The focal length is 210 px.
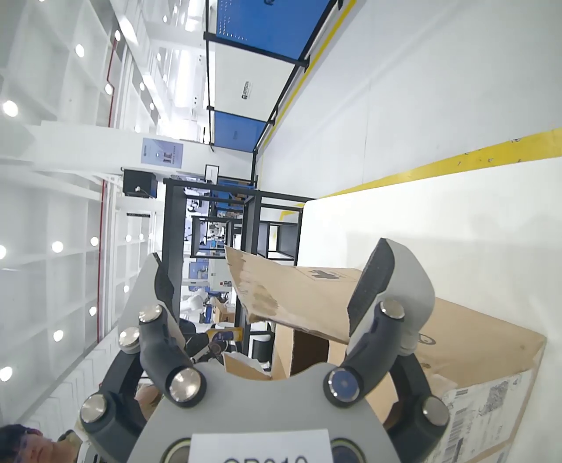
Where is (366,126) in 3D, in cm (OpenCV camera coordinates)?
(60.3, -69.9, 132.6)

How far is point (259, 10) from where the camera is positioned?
5.744 ft

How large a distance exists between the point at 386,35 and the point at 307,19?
1059 mm

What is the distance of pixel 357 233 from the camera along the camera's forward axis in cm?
47.7

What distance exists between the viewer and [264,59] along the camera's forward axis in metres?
2.30

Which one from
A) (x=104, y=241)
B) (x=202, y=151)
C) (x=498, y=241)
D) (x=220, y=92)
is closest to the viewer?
(x=498, y=241)

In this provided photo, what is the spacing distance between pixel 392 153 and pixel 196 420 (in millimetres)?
1339

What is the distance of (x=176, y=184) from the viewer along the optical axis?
78.3 cm

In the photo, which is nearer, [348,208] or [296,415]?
[296,415]

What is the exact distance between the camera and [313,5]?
168.1 cm

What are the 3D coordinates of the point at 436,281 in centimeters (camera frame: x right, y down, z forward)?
(23.2, 6.4, 29.5)

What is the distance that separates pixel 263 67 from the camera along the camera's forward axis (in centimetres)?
239.7

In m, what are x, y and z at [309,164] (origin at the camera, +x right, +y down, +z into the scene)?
(0.368, -0.709, 2.125)

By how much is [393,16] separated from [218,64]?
2.00 m

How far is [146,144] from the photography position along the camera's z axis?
3.65 meters

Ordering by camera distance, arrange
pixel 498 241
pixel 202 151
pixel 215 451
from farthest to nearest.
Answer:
pixel 202 151
pixel 498 241
pixel 215 451

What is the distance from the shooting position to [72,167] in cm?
362.6

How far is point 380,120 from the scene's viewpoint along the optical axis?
47.57 inches

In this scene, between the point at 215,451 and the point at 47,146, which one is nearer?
the point at 215,451

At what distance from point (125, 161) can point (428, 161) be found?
4.42 m

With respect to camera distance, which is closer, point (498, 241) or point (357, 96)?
point (498, 241)

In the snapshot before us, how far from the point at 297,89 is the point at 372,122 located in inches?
72.46

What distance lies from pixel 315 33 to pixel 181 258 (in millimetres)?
2431
